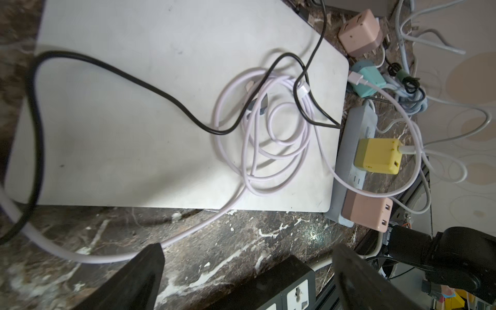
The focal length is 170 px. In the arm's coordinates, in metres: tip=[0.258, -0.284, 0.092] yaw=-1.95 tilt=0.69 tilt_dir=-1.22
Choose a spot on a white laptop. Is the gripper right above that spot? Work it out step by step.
White laptop: at (161, 107)
Spot straight below the gripper: (200, 209)
Offset right in the image ~ -0.034 m
Offset up in the image ~ 0.083 m
Image right, in the arm's axes = (cos(yaw), sin(yaw)) = (cos(-1.95), sin(-1.95)) = (-0.370, -0.929)
Image up, in the arm's axes = (-sin(yaw), cos(yaw)) = (0.929, -0.370)
Move = offset right * image right + offset up * image up = -0.034 * (-0.370, -0.929) + 0.083 * (0.929, -0.370) = (0.090, 0.001) m
Goal = tip + move = (0.258, -0.284) + (0.090, 0.001) = (0.348, -0.283) m
Distance to move = sqrt(0.090**2 + 0.001**2) = 0.090 m
Lined up (within 0.02 m)? 0.090 >= 0.02, so no
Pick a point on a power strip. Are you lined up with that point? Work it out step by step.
Power strip: at (354, 126)
Spot straight below the gripper: (200, 209)
Offset right in the image ~ 0.236 m
Offset up in the image ~ 0.086 m
Image right, in the arm's axes = (cos(yaw), sin(yaw)) = (cos(-1.95), sin(-1.95)) = (-0.370, -0.929)
Image up, in the arm's axes = (-sin(yaw), cos(yaw)) = (0.929, -0.370)
Move = offset right * image right + offset up * image up = 0.236 * (-0.370, -0.929) + 0.086 * (0.929, -0.370) = (-0.007, -0.251) m
Goal = tip + move = (0.258, -0.284) + (-0.007, -0.251) = (0.251, -0.535) m
Distance to move = sqrt((-0.007)**2 + (-0.251)**2) = 0.251 m
Lined up (within 0.02 m)? 0.251 >= 0.02, so no
